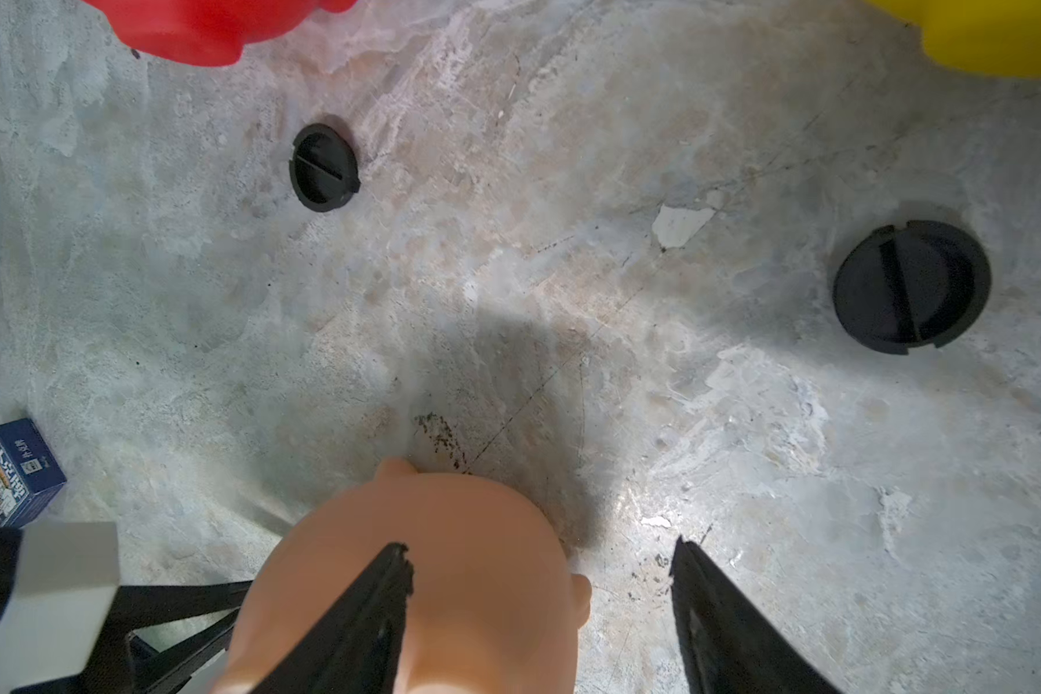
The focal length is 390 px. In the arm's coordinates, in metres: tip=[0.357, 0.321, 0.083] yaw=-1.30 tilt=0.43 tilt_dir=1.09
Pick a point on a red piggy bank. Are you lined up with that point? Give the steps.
Red piggy bank: pixel (190, 31)
Where the gripper would land: (591, 436)
Gap right in the image ≈ -0.123 m
Gap up in the image ≈ 0.135 m
Image right, in the arm's axes = (cos(yaw), sin(yaw)) = (cos(-1.30), sin(-1.30)) = (0.267, -0.964)
Image up, in the arm's axes = (-sin(yaw), cos(yaw)) = (0.964, 0.267)
Move = gap right × image right + gap up × image up = -0.123 × (0.267, -0.964) + 0.135 × (0.964, 0.267) = (0.097, 0.155) m
Goal = tip + move = (0.357, 0.321) + (0.097, 0.155) = (0.454, 0.476) m
Length of the move = √(0.097² + 0.155²) = 0.183 m
Lined up (within 0.02 m)? 0.183 ≥ 0.02, so no
